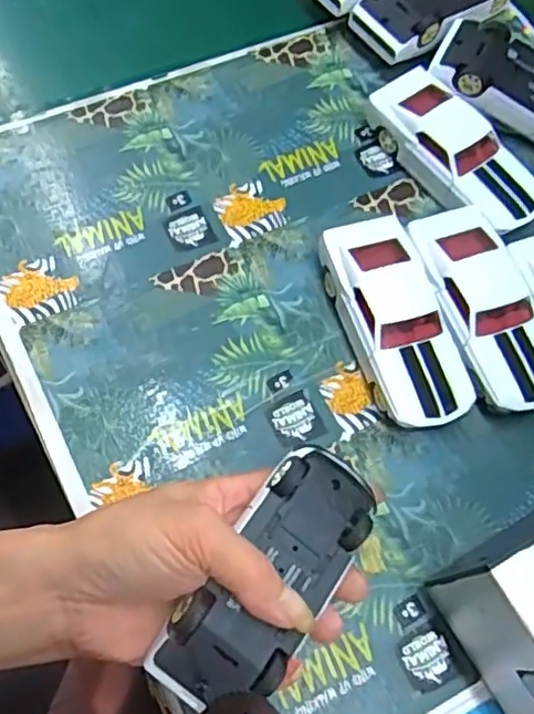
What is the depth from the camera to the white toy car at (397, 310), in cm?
39.7
